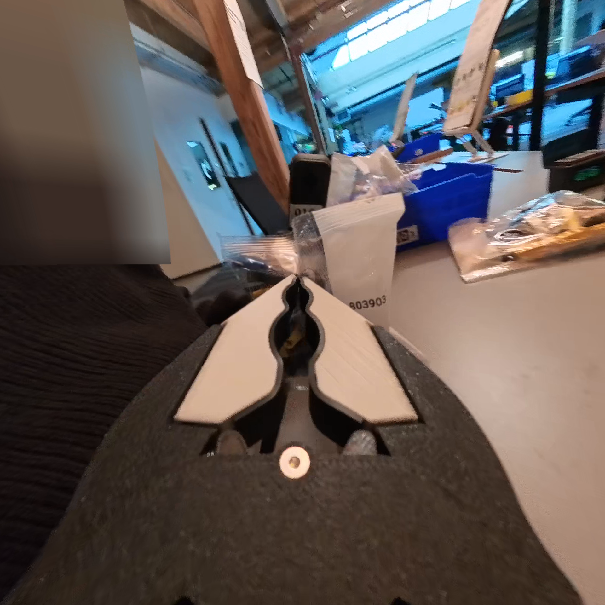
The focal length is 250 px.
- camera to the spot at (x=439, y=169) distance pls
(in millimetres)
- 584 mm.
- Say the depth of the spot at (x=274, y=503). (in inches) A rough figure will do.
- 2 in.
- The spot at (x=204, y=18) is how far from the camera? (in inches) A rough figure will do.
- 57 in.
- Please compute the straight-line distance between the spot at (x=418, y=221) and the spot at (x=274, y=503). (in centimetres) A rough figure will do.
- 50 cm.
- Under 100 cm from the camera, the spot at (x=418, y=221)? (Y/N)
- Y.
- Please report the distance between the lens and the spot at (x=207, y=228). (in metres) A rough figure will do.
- 4.24 m.
